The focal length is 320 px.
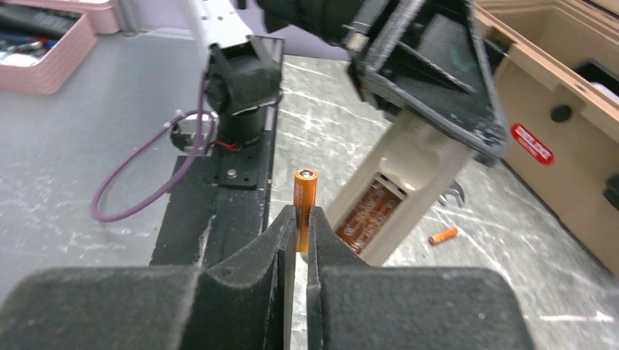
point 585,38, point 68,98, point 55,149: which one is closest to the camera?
point 55,149

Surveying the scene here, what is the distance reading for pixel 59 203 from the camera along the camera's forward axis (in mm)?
381

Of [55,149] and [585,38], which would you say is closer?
[55,149]

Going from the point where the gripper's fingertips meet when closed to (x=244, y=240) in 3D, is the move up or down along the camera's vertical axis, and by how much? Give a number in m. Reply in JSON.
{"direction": "down", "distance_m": 0.063}

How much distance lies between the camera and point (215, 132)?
0.478 metres

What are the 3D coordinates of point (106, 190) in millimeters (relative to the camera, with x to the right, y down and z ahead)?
(-266, 22, 400)

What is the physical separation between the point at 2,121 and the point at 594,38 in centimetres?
93.2

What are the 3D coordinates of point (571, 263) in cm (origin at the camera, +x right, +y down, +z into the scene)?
(35.1, 12.3, 42.9)

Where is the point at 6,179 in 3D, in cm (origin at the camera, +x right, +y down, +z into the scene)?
(-38.6, 0.7, 39.2)

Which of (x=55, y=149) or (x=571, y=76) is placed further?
(x=55, y=149)

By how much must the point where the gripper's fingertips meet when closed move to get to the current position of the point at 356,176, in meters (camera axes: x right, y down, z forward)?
(0.032, -0.017, 0.052)

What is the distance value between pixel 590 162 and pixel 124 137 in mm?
635

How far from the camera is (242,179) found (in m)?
0.432

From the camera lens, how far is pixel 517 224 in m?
0.459

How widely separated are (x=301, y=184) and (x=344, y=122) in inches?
16.49

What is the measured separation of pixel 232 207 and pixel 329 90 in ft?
0.994

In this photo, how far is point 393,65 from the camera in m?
0.178

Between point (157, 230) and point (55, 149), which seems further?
point (55, 149)

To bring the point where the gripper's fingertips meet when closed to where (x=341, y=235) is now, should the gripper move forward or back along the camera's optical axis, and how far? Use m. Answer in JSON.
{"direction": "forward", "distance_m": 0.059}

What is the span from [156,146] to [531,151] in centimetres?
55.6

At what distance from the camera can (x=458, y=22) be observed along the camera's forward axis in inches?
6.80

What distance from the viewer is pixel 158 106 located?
0.503 metres

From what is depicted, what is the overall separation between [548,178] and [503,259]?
150 mm

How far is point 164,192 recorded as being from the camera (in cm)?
38.7

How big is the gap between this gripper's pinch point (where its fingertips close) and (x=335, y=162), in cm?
34.1

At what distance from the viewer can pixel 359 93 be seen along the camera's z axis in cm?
20.9

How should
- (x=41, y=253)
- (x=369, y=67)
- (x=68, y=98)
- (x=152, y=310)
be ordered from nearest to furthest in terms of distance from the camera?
(x=152, y=310) < (x=369, y=67) < (x=41, y=253) < (x=68, y=98)
